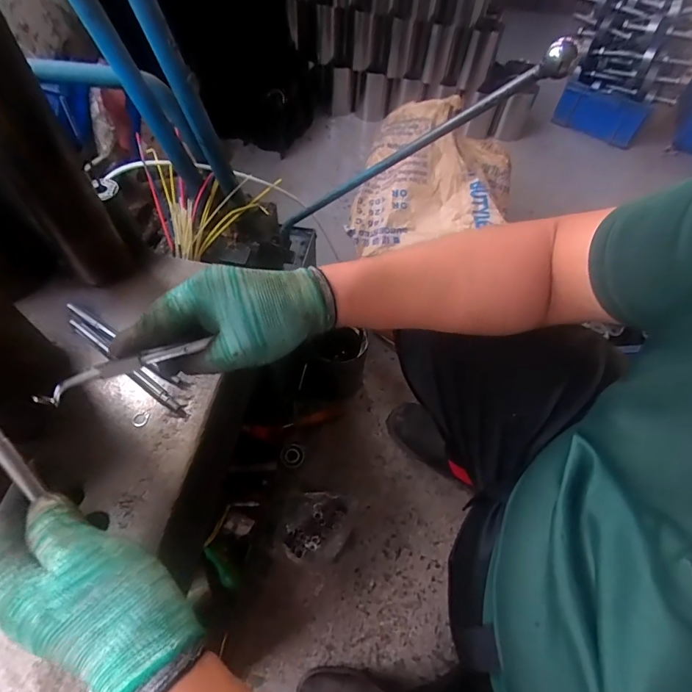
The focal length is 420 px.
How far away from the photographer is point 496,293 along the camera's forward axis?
386 mm

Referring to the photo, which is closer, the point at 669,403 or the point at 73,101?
the point at 669,403

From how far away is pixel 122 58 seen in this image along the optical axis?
463mm

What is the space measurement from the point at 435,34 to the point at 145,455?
1424 millimetres

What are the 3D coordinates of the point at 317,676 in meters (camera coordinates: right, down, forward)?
(-0.043, 0.499, 0.637)

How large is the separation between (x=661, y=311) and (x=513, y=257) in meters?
0.122

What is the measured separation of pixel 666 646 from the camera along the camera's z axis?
0.228 metres

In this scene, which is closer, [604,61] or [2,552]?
[2,552]

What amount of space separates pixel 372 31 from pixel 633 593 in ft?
5.084

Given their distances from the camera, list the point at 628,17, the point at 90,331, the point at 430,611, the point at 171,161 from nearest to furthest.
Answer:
the point at 90,331, the point at 171,161, the point at 430,611, the point at 628,17

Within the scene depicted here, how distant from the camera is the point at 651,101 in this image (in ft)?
4.441

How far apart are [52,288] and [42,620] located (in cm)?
38.9

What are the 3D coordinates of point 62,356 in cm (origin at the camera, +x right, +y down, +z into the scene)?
(-29.2, 1.1, 43.4)

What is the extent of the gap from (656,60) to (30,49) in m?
1.764

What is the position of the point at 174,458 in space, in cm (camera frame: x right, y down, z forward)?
(-15.9, 10.5, 39.1)

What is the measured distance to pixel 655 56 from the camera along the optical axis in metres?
1.269

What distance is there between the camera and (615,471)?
0.289m

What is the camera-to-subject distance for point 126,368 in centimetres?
30.1

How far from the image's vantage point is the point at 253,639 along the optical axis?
68.8 centimetres

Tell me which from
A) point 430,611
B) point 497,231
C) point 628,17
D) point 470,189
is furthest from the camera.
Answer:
point 628,17

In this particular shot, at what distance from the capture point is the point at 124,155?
65.0 cm

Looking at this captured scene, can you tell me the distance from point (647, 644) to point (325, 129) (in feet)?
5.143

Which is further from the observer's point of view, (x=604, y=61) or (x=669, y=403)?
(x=604, y=61)
